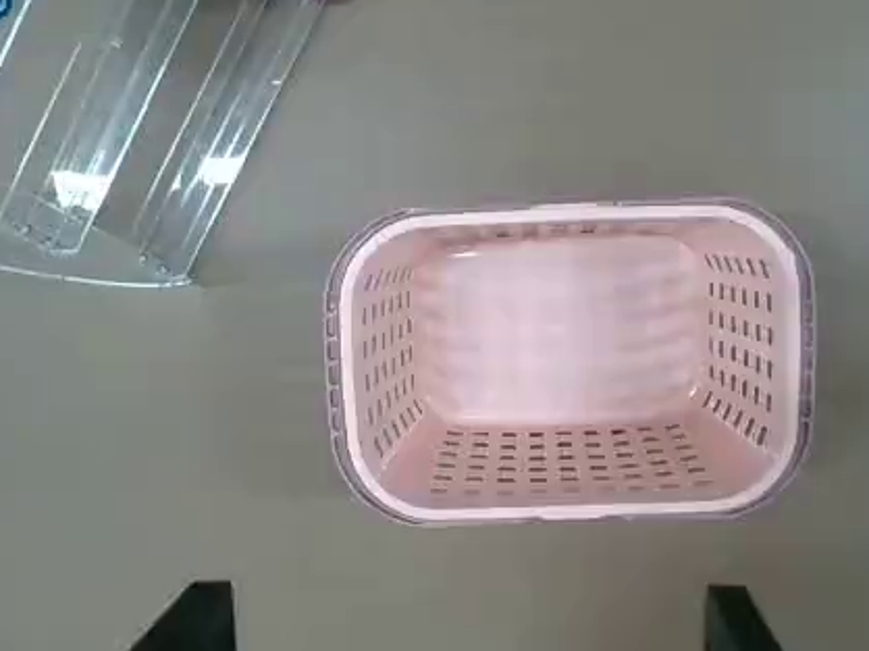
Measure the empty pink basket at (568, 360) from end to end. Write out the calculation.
Physical size ≈ 30.0 cm
Opposite edges: (327, 369), (813, 355)
Size in the image = √((813 - 327)² + (369 - 355)²) = 486 px
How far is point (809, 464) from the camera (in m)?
0.69
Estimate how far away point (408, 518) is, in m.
0.51
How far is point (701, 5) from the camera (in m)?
0.63
